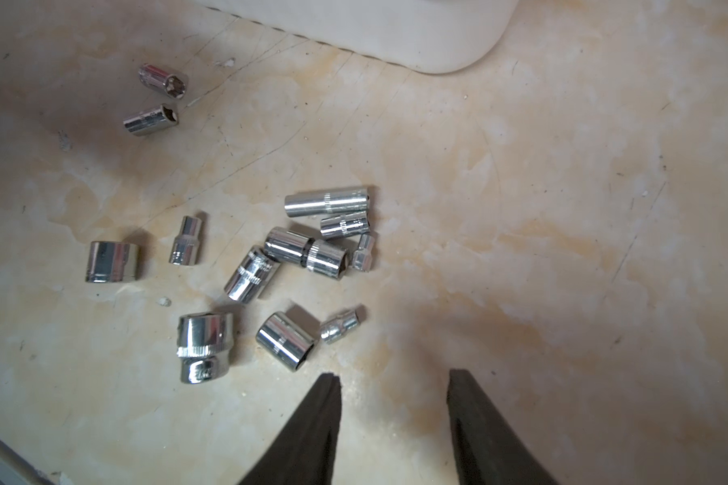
Please give the three-axis offset from the jaws to the short socket @ (111, 266). Reply in plain English.
In the tool frame, the short socket @ (111, 266) is offset from the fingertips by 15.3 cm to the left, 0.9 cm up and 6.2 cm forward.

What side-to-side motion aligns the claw with the medium socket @ (281, 337)? Reply in plain English.
With respect to the gripper tips, the lateral displacement of the medium socket @ (281, 337) is 5.7 cm to the left.

How far must the jaws travel forward to reach the level of the medium socket @ (281, 337)? Reply in plain English.
The axial distance from the jaws to the medium socket @ (281, 337) is 4.1 cm.

